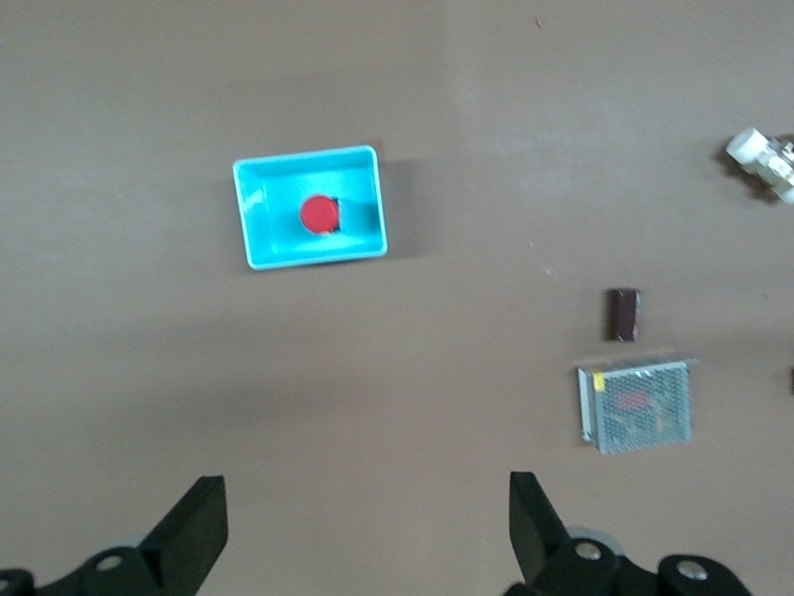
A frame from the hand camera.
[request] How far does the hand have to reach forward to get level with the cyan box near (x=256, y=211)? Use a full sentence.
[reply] Ignoring sideways offset, the cyan box near (x=256, y=211) is ahead of the fingertips along the gripper's pointing direction by 36.6 centimetres.
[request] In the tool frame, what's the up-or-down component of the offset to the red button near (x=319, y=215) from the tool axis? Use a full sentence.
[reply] In the end effector frame, the vertical misalignment between the approach axis and the red button near (x=319, y=215) is 12.2 centimetres up.
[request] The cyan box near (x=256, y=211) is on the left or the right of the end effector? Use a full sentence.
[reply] To reach the cyan box near (x=256, y=211), the hand has to go left.
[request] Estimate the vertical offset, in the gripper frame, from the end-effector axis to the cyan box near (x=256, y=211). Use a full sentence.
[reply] For the arm to point straight at the cyan box near (x=256, y=211), its up/down shift in the gripper's own frame is 12.9 centimetres up.
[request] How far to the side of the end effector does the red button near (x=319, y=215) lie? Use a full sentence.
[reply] To be in line with the red button near (x=319, y=215), the fingertips should slide 7.1 centimetres left.
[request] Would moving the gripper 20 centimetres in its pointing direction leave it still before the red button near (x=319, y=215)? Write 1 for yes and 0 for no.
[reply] 1
